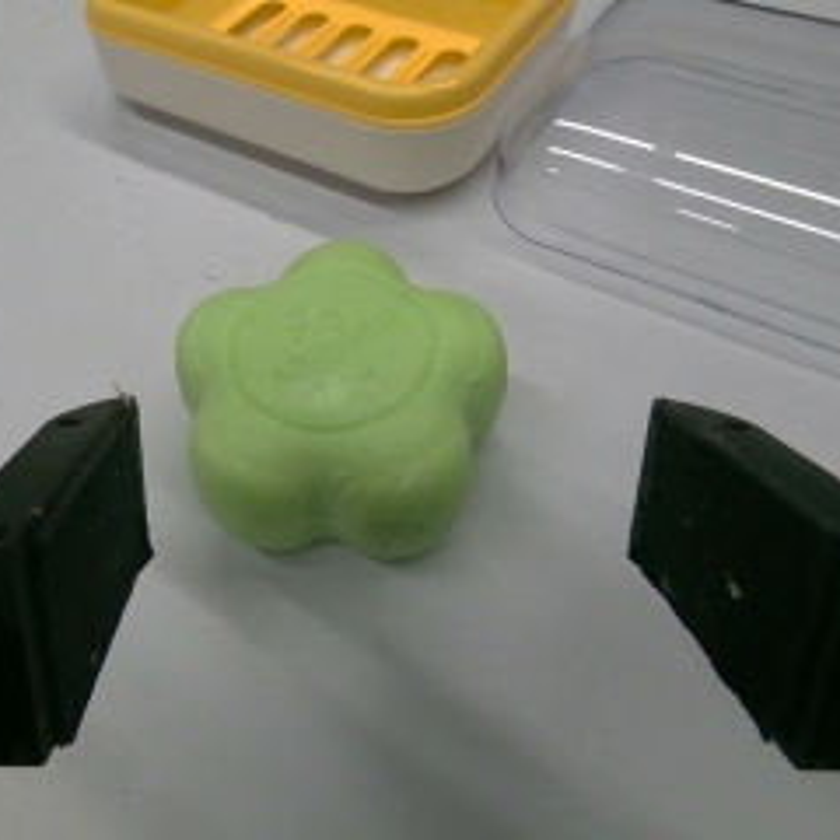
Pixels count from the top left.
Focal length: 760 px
In the wrist camera's frame, what's the left/right, up/down and forward/back translation from the green flower-shaped soap seen at (337, 362) to the yellow rectangular plastic dish seen at (379, 89)? Report lengths in inches.
0.4 right, 2.7 up, 1.8 forward

Considering the gripper fingers open to 5 inches, is the green flower-shaped soap narrow enough to fit between them?
yes

